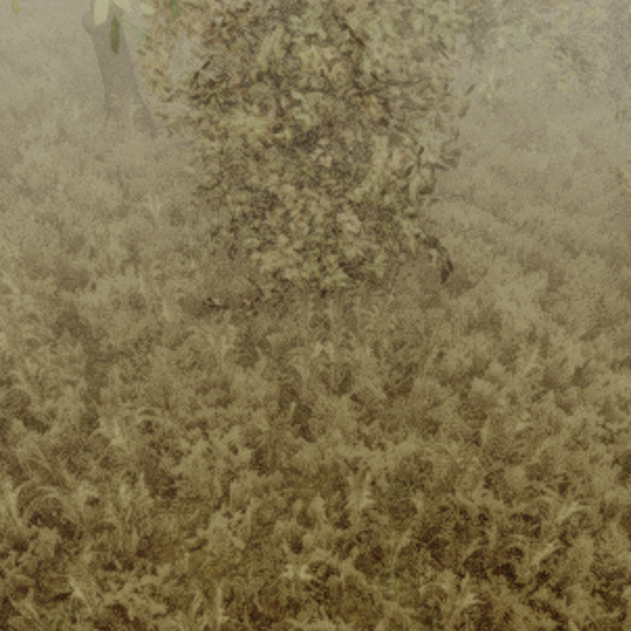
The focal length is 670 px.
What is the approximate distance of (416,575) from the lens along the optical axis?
490 centimetres

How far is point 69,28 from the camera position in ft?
38.2

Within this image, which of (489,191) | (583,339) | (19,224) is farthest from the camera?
(489,191)

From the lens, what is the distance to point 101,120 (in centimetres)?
1017

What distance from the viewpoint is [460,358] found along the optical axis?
6.81m

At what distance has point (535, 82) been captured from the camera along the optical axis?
8.81 m

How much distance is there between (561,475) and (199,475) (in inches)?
125

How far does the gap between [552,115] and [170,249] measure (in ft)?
21.8

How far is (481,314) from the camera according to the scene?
7.59m

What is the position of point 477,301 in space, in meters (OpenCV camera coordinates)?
(1.94, -0.14, 7.71)

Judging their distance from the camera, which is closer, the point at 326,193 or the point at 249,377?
the point at 326,193

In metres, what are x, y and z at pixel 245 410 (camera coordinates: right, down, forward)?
(-0.61, 0.90, 6.30)

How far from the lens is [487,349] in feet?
23.0

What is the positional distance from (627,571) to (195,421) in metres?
3.92

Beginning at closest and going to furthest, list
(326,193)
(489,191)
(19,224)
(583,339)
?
(326,193) → (583,339) → (19,224) → (489,191)

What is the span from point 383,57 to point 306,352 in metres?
2.69

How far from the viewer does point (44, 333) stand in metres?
6.75

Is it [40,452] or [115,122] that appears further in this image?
[115,122]

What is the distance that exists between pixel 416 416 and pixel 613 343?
2.57 m

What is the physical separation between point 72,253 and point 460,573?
5.39m

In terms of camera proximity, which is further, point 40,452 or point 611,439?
point 611,439

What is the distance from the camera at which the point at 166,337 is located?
695 cm

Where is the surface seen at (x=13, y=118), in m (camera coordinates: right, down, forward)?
(-4.19, -2.76, 10.42)
